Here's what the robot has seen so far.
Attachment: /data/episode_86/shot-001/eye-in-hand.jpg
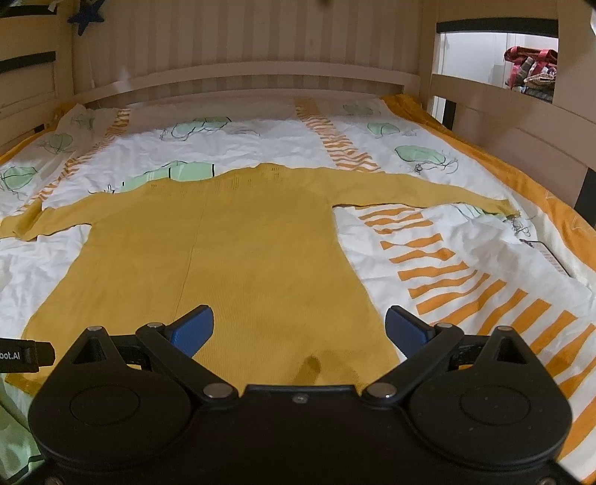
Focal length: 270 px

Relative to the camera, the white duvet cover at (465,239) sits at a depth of 0.35 metres.
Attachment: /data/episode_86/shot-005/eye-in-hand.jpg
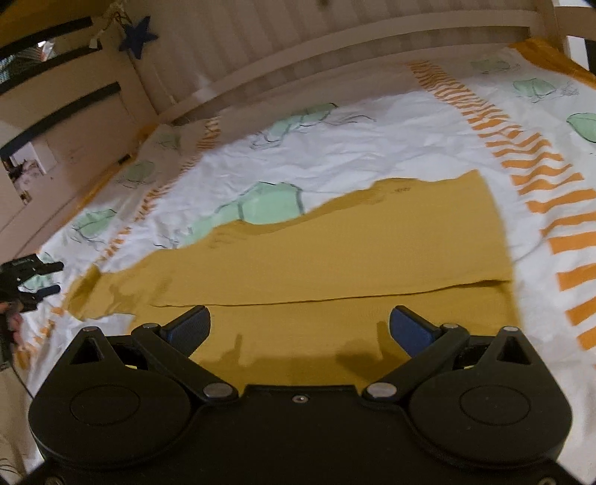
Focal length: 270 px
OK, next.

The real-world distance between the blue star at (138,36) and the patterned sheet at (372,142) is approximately 1.36 metres.
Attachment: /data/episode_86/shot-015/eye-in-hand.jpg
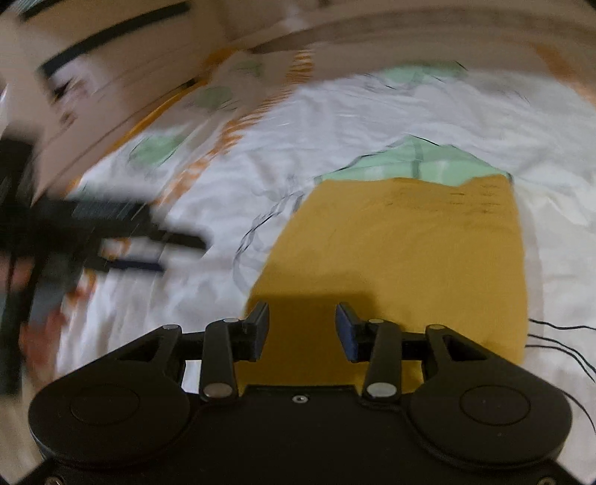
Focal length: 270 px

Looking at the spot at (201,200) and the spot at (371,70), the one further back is the spot at (371,70).
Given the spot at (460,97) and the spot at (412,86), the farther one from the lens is the spot at (412,86).
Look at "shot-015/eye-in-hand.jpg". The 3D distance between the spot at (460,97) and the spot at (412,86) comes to 0.15 metres.
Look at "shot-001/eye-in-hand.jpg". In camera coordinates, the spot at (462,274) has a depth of 0.29 metres.
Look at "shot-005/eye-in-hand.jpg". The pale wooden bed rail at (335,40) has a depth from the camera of 0.83 metres.
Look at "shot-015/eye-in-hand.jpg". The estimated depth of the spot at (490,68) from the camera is 0.47 metres.
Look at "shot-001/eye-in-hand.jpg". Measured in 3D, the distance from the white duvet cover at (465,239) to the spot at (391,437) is 0.38 metres.
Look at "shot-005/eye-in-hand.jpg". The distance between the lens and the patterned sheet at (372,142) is 0.44 metres.
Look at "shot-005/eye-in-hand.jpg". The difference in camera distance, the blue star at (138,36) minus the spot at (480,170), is 0.65 metres.
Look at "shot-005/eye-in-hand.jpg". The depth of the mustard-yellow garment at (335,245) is 0.26 metres.
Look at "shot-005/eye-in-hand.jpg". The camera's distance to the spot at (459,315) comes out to 0.16 metres.
